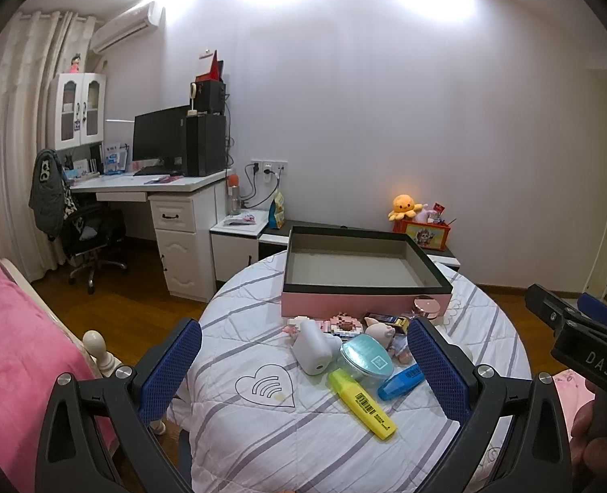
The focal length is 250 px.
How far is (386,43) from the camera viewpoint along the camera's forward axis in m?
1.089

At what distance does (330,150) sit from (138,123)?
140.5 cm

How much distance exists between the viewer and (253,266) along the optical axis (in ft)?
1.625

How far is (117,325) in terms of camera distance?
1096 mm

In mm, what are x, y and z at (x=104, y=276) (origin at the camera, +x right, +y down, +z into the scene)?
(-1558, 234, 1481)

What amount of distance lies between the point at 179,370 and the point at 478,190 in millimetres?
1836

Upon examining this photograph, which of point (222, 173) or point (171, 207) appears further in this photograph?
point (222, 173)

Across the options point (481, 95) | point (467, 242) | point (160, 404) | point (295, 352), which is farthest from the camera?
point (467, 242)

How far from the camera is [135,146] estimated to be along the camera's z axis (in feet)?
4.648

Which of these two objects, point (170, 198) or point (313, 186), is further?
point (313, 186)

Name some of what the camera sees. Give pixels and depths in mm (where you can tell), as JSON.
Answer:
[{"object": "round table", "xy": [268, 433], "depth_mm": 192}, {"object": "pink box", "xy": [365, 300], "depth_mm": 354}, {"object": "white desk", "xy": [155, 187], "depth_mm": 1116}, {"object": "blue marker", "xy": [401, 381], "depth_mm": 243}, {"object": "office chair", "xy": [86, 240]}, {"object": "teal round tin", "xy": [367, 357], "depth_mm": 258}]

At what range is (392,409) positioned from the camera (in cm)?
22.0

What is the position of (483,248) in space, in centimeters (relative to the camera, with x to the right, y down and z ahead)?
(134.9, 1.8, 151.1)

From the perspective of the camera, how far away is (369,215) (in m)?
1.566

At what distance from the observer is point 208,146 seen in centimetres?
125.8

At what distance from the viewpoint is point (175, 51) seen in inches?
48.91

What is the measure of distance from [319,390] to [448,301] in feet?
0.858

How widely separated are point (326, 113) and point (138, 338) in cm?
167.9
